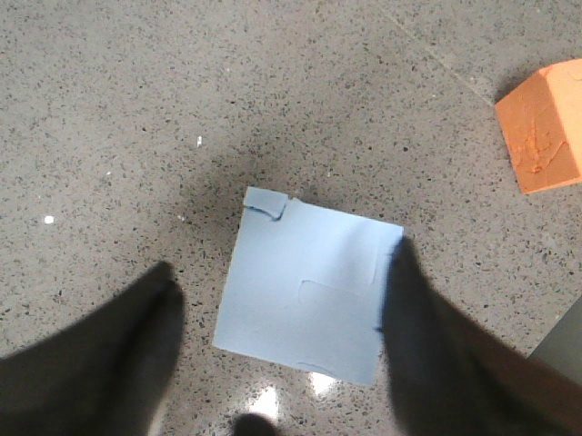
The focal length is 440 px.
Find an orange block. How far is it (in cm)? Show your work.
Position in the image: (540, 113)
Edge pixels: (536, 72), (560, 185)
Size in pixels = √((560 - 536)² + (185 - 72)²) = 116 px
Physical size ≈ 6.4 cm
Distance from the camera = focal length × physical size / size in pixels = 440 × 6.4 / 116 = 24.3 cm
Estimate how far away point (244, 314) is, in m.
0.163
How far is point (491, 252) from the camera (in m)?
0.284
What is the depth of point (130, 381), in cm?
8.5
